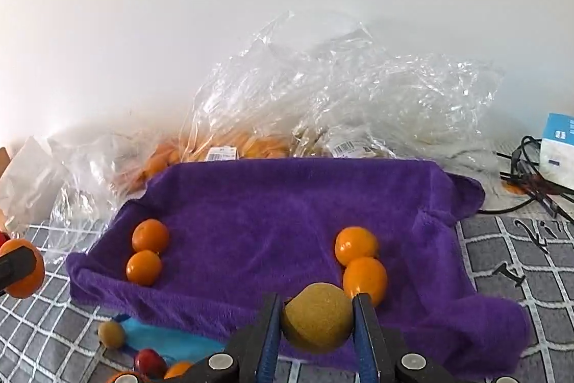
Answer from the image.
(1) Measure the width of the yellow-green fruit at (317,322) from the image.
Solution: Width-wise, the yellow-green fruit at (317,322) comes in at 2.6 centimeters.
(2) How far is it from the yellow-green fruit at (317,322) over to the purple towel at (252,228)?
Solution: The purple towel at (252,228) lies at a distance from the yellow-green fruit at (317,322) of about 22.0 centimeters.
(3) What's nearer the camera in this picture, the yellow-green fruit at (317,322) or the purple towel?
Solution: Of the yellow-green fruit at (317,322) and the purple towel, the one in front from the camera's view is the yellow-green fruit.
